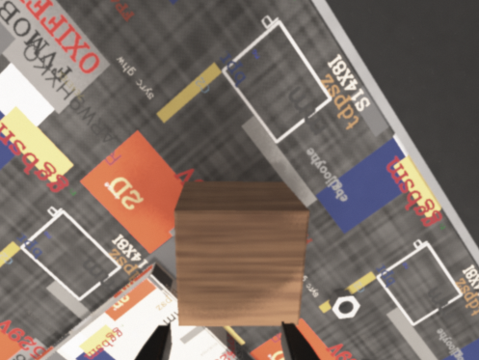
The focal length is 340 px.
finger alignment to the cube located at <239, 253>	0.6 centimetres to the right, 2.0 centimetres up
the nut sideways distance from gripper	8.2 centimetres to the right
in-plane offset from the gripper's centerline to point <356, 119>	7.5 centimetres to the right, 7.5 centimetres up
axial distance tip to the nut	8.7 centimetres
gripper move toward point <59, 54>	8.9 centimetres to the left, 10.9 centimetres up, 8.7 centimetres forward
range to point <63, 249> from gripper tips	13.5 centimetres
